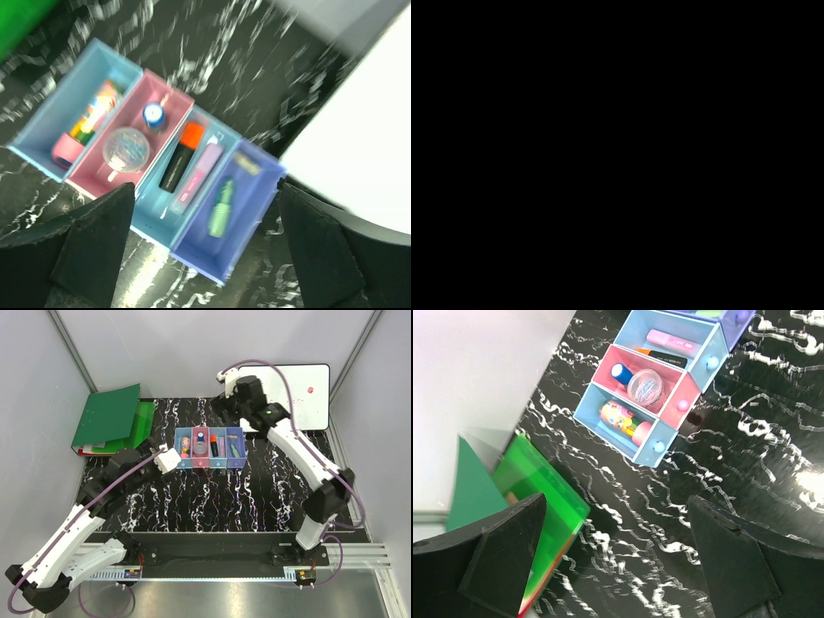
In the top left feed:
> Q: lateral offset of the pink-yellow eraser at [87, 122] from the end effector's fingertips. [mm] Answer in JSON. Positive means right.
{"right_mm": -158}
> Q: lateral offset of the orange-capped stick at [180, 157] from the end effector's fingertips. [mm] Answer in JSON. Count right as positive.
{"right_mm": -37}
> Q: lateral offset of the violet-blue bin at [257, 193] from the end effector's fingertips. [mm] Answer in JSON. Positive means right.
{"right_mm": 74}
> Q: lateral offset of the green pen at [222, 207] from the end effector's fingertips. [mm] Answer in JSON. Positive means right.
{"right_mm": 22}
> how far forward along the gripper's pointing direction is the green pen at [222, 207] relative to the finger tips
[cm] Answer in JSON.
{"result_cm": 9.9}
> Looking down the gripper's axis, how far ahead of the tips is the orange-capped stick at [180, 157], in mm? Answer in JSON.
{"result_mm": 153}
